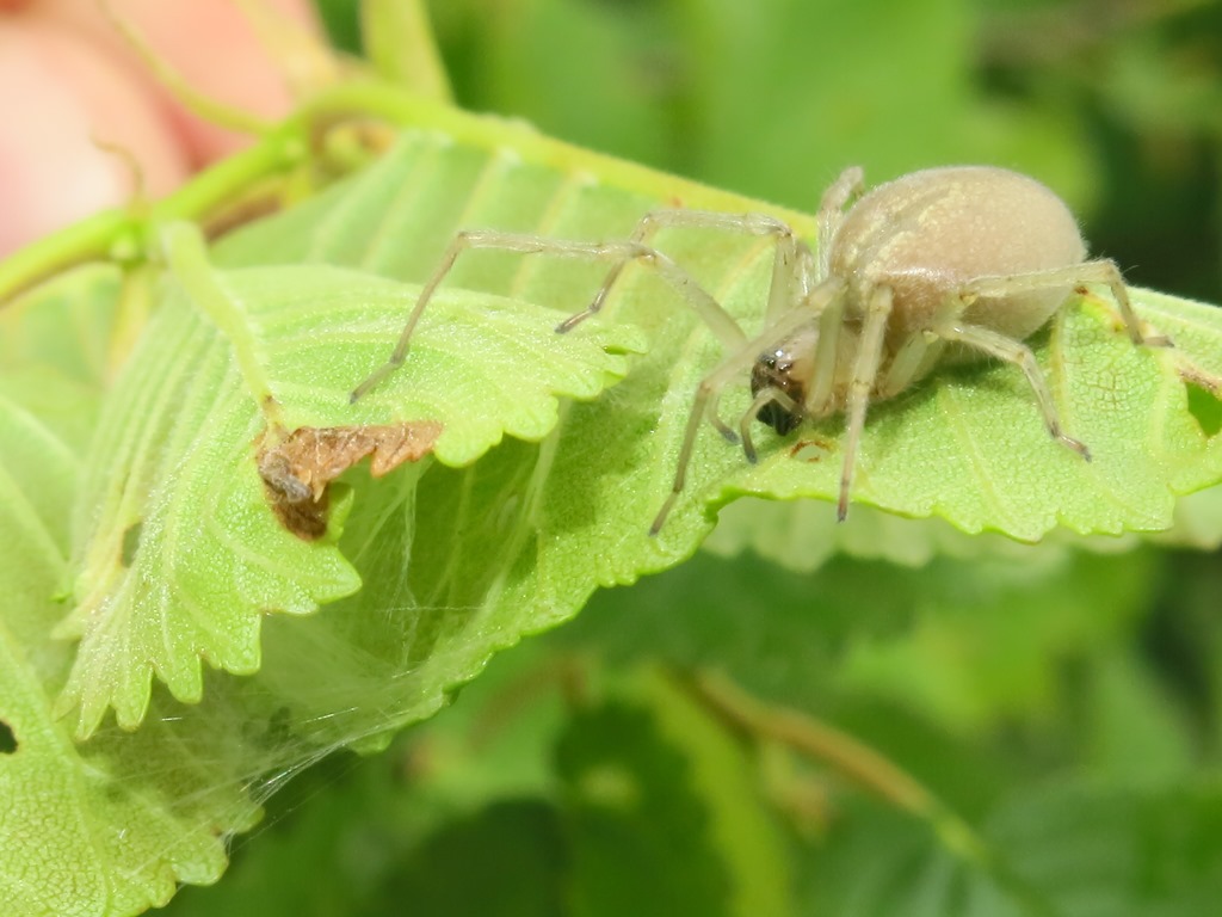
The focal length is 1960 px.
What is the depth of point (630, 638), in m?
0.073
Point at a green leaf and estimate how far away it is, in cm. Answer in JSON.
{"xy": [204, 467], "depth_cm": 5.2}
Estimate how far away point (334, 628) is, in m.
0.053
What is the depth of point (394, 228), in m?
0.064
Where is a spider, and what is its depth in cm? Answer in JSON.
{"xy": [859, 301], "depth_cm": 5.9}
